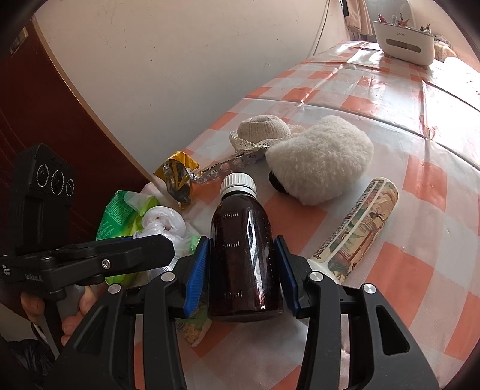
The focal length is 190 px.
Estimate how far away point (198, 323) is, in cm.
10.8
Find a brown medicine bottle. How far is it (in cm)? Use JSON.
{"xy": [244, 283], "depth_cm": 8.5}
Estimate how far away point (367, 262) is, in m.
0.107
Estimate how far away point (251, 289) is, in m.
0.083
